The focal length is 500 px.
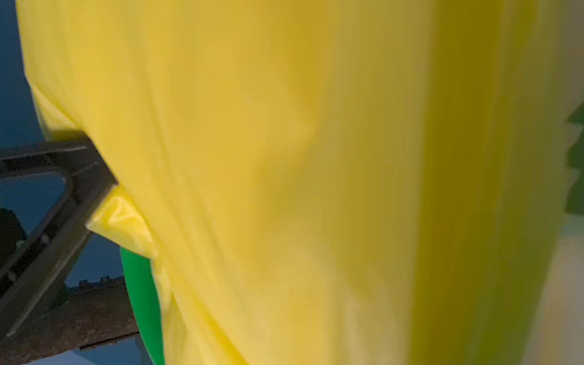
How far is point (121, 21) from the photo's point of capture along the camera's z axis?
0.10 meters

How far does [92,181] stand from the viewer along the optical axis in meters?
0.17

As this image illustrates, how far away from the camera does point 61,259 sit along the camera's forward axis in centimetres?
17.5

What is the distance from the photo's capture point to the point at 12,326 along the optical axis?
0.545 feet
